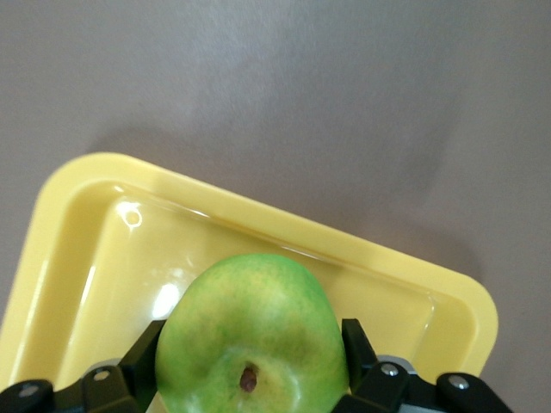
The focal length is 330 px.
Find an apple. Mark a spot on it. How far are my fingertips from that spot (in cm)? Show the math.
Where the fingertips would meet: at (255, 329), depth ≈ 16.4 cm
Apple: at (254, 330), depth ≈ 12.5 cm
Forward = object depth − fingertip depth = 12.5 − 16.4 = -3.9 cm
Right of the fingertips ≈ 0.2 cm
Down from the fingertips ≈ -1.4 cm
Total distance = √(forward² + right² + down²) = √((-3.9)² + 0.2² + (-1.4)²) = 4.1 cm
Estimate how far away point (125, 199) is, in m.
0.19
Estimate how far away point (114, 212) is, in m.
0.19
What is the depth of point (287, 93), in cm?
19.2
